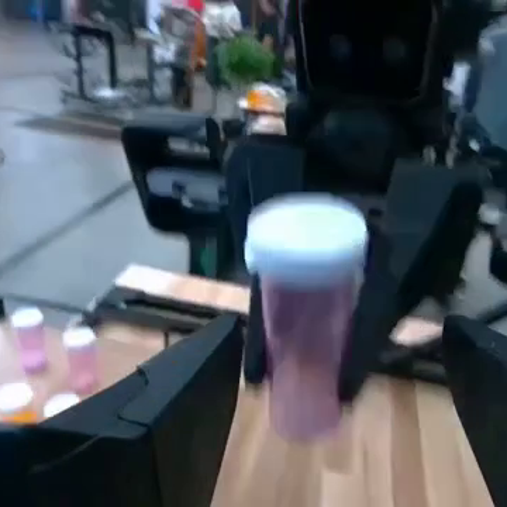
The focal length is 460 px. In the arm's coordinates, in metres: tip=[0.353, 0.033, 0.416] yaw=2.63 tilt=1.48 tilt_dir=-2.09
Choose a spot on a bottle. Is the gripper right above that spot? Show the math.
Bottle: pixel (307, 324)
Where the gripper would land: (351, 336)
Offset right in the image ≈ -0.011 m
Offset up in the image ≈ -0.001 m
Image right, in the arm's axes = (cos(yaw), sin(yaw)) = (cos(2.63), sin(2.63)) = (-0.872, 0.490)
Image up, in the arm's axes = (-sin(yaw), cos(yaw)) = (-0.490, -0.872)
Move = offset right × image right + offset up × image up = -0.011 × (-0.872, 0.490) + (-0.001) × (-0.490, -0.872) = (0.010, -0.005) m
Target = tip + move = (0.353, 0.033) + (0.010, -0.005) = (0.363, 0.028) m
Length of the move = √(0.010² + (-0.005)²) = 0.011 m
Lined up (within 0.02 m)? 0.011 < 0.02, so yes
